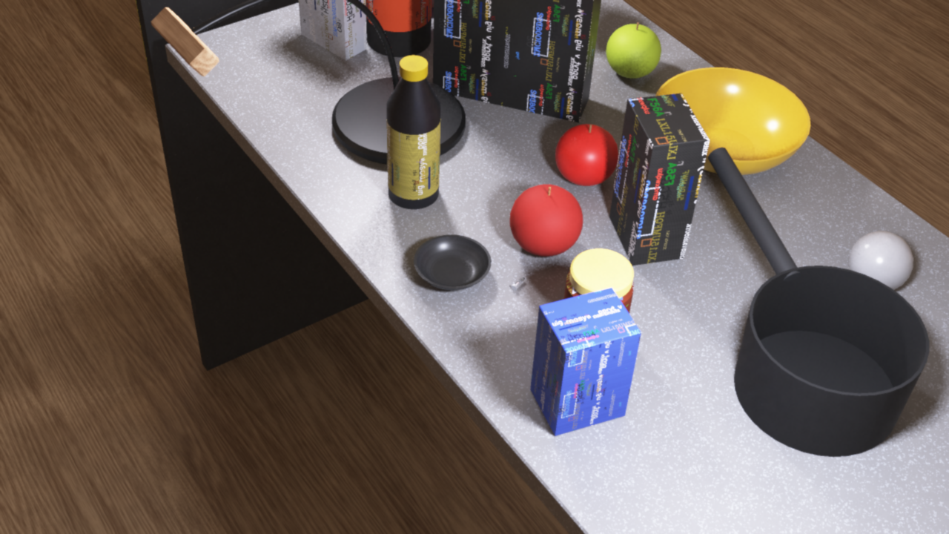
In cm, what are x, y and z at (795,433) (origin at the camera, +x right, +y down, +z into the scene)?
(30.7, 15.9, 115.5)

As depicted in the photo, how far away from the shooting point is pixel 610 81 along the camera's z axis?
159.6 centimetres

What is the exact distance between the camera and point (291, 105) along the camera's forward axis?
60.37 inches

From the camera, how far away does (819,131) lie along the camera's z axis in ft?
8.818

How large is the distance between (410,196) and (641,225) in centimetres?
27.0

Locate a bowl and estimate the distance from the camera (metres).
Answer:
(452, 262), 1.334 metres

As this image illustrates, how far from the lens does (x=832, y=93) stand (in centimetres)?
279.5

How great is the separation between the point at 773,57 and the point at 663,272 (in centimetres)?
170.8

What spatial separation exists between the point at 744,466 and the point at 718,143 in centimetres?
49.3

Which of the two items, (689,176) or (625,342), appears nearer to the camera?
(625,342)

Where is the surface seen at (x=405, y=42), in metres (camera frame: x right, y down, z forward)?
(-0.091, -0.298, 1.604)

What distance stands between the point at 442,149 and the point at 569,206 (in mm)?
221

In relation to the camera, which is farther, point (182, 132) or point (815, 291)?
point (182, 132)

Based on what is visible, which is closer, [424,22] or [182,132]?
[424,22]

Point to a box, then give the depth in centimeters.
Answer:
[583, 360], 110.4 centimeters

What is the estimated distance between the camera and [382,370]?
2142 mm

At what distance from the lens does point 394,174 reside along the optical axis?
1374mm

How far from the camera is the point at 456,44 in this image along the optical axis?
150.6 centimetres

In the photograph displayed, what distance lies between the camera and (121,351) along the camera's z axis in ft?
7.055
